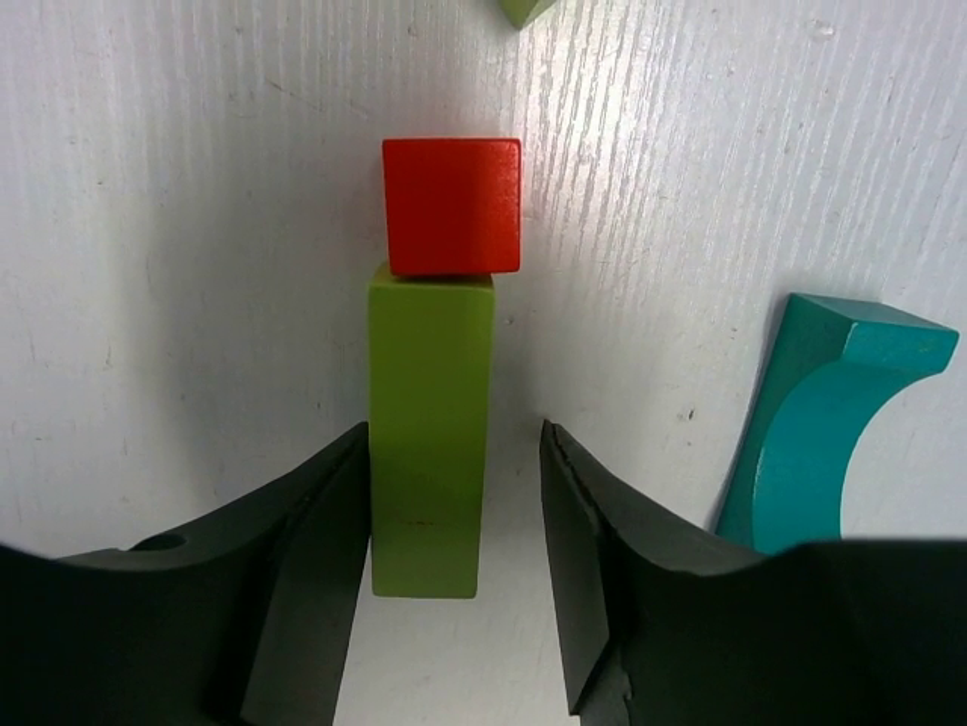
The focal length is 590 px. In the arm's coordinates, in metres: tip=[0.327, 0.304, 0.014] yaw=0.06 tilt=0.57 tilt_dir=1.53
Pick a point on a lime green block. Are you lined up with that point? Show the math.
Lime green block: pixel (431, 325)
Spot straight below the gripper: (458, 437)
Error right in the image ≈ -0.005 m
Error up in the image ≈ 0.035 m
Image right, in the arm's axes = (cos(yaw), sin(yaw)) = (cos(0.06), sin(0.06)) = (0.998, 0.060)
Image up, in the arm's axes = (-sin(yaw), cos(yaw)) = (-0.060, 0.998)
Move = error right × image right + error up × image up = -0.005 × (0.998, 0.060) + 0.035 × (-0.060, 0.998) = (-0.007, 0.035) m
Goal = tip + move = (0.327, 0.304) + (-0.007, 0.035) = (0.320, 0.339) m
Length of the move = √((-0.007)² + 0.035²) = 0.036 m
Lined up (within 0.02 m)? 0.036 ≥ 0.02, so no
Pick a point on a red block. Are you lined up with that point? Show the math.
Red block: pixel (451, 188)
Spot straight below the gripper: (458, 437)
Error right in the image ≈ -0.001 m
Error up in the image ≈ 0.060 m
Image right, in the arm's axes = (cos(yaw), sin(yaw)) = (cos(0.06), sin(0.06)) = (0.998, 0.060)
Image up, in the arm's axes = (-sin(yaw), cos(yaw)) = (-0.060, 0.998)
Move = error right × image right + error up × image up = -0.001 × (0.998, 0.060) + 0.060 × (-0.060, 0.998) = (-0.005, 0.060) m
Goal = tip + move = (0.327, 0.304) + (-0.005, 0.060) = (0.322, 0.364) m
Length of the move = √((-0.005)² + 0.060²) = 0.060 m
Lined up (within 0.02 m)? 0.060 ≥ 0.02, so no
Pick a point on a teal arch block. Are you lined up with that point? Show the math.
Teal arch block: pixel (843, 354)
Spot straight below the gripper: (458, 437)
Error right in the image ≈ 0.080 m
Error up in the image ≈ 0.028 m
Image right, in the arm's axes = (cos(yaw), sin(yaw)) = (cos(0.06), sin(0.06)) = (0.998, 0.060)
Image up, in the arm's axes = (-sin(yaw), cos(yaw)) = (-0.060, 0.998)
Move = error right × image right + error up × image up = 0.080 × (0.998, 0.060) + 0.028 × (-0.060, 0.998) = (0.078, 0.033) m
Goal = tip + move = (0.327, 0.304) + (0.078, 0.033) = (0.405, 0.337) m
Length of the move = √(0.078² + 0.033²) = 0.085 m
Lined up (within 0.02 m)? 0.085 ≥ 0.02, so no
